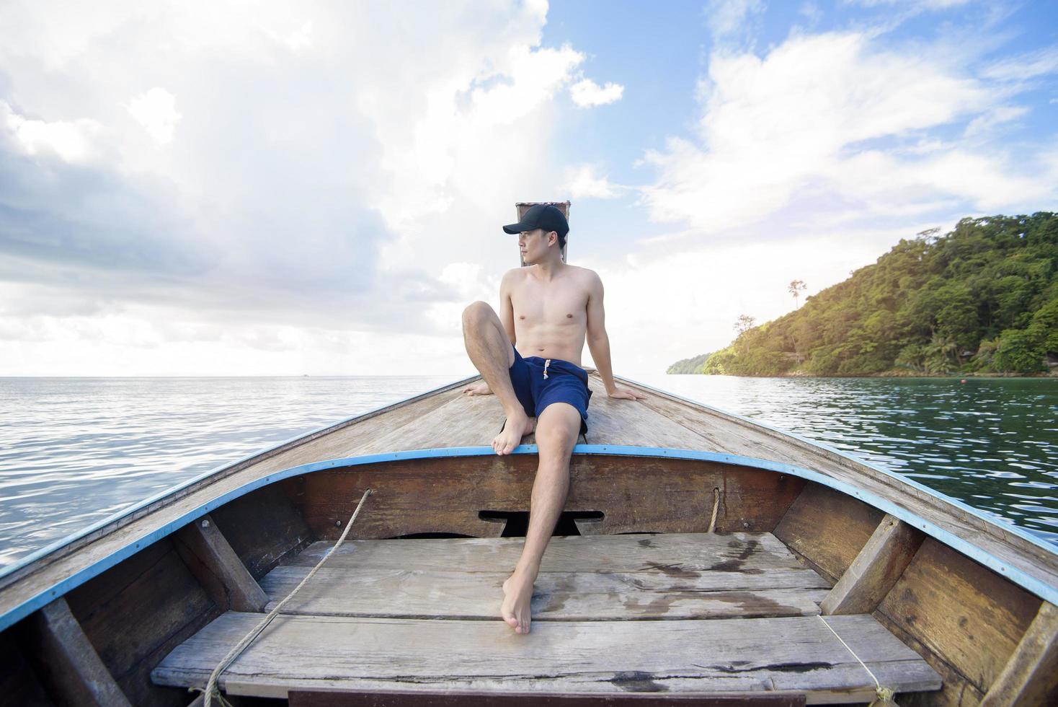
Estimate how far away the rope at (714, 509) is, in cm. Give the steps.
Edges: (718, 487), (711, 533)
Real size ~ 20.8 cm
Apparent size = sqrt((718 - 711)**2 + (533 - 487)**2) = 47 px
Focal length ~ 450 px
Depth = focal length * real size / apparent size = 450 * 20.8 / 47 = 199.1 cm
